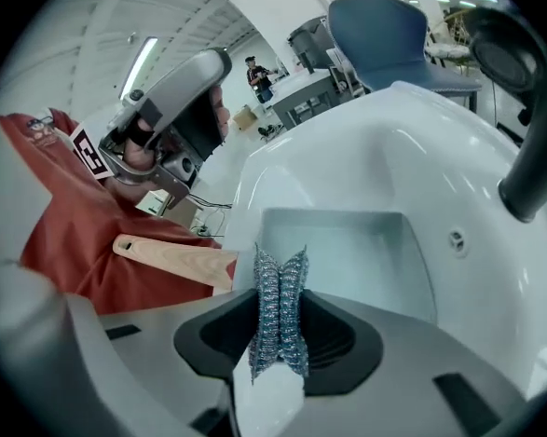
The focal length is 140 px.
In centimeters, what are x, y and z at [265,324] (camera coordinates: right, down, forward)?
(-0.6, 6.2, 7.1)

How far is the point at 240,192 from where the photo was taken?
0.275m

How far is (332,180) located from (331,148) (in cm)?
6.3

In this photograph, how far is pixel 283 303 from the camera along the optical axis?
7.5 cm

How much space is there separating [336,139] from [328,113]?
91mm

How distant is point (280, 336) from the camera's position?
0.069 m

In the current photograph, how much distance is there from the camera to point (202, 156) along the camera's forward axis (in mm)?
172

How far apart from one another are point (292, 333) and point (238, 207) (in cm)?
21.9

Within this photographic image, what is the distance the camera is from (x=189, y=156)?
0.532ft

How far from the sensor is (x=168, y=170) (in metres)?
0.149

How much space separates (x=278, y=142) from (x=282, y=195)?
156 mm

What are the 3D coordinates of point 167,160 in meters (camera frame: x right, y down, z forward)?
(-0.133, -0.072, 0.149)

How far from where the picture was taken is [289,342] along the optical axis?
0.223ft

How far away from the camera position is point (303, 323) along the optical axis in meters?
0.074
